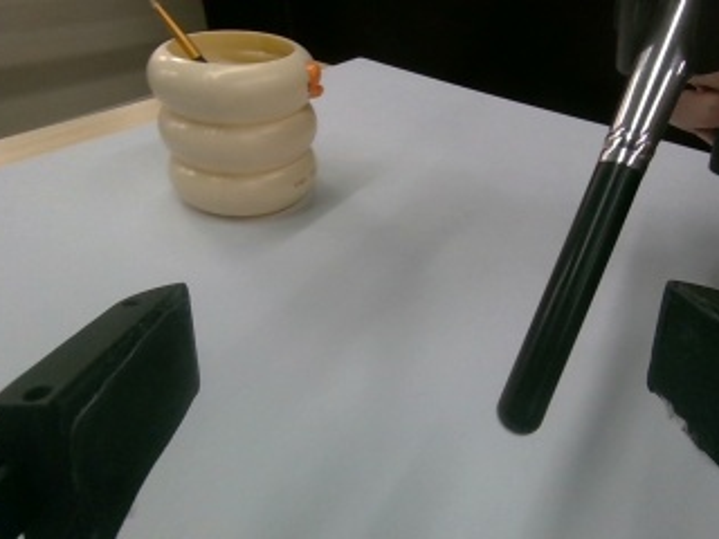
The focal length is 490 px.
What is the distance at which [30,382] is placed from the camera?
2.41 inches

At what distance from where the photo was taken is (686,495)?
0.193m

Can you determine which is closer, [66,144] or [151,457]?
[151,457]

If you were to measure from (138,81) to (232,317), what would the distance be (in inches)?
63.06

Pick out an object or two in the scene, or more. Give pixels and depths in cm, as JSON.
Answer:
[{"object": "handle", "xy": [583, 259], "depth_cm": 12.6}]

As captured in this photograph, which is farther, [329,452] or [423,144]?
[423,144]

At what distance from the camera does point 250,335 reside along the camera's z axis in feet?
0.817

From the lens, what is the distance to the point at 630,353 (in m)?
0.252

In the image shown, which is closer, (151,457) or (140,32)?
(151,457)

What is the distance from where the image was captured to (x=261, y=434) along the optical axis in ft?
0.673

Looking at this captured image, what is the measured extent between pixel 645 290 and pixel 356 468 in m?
0.215

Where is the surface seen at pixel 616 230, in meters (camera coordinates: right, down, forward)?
(0.068, -0.010, 0.127)

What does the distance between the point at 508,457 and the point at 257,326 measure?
0.447 ft

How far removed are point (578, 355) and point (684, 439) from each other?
2.27 inches

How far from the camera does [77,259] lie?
0.290 metres

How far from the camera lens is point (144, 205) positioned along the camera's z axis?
1.116 feet

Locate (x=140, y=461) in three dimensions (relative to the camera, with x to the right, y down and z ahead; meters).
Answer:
(-0.033, 0.029, 0.073)

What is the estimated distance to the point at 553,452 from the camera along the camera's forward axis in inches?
8.07
